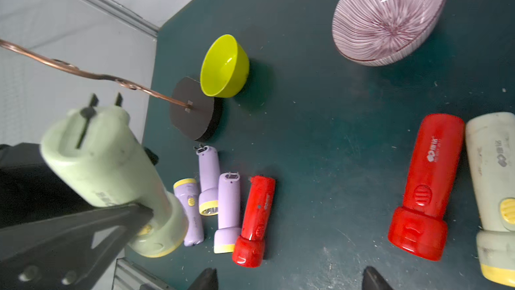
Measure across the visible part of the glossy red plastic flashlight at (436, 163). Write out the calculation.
True span ≈ 12.0 cm
Edges: (412, 253), (450, 115)
Span in the image = √((450 - 412)² + (253 - 115)²) = 143 px
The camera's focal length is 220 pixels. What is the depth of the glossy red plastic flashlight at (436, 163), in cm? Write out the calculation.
Depth = focal length × true span / span in the image = 220 × 12.0 / 143 = 18.5 cm
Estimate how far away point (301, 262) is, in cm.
30.2
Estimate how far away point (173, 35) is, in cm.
72.9
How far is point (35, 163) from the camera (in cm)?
12.2
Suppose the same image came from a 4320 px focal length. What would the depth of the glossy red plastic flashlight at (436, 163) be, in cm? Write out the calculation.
Depth = focal length × true span / span in the image = 4320 × 12.0 / 143 = 362.5 cm
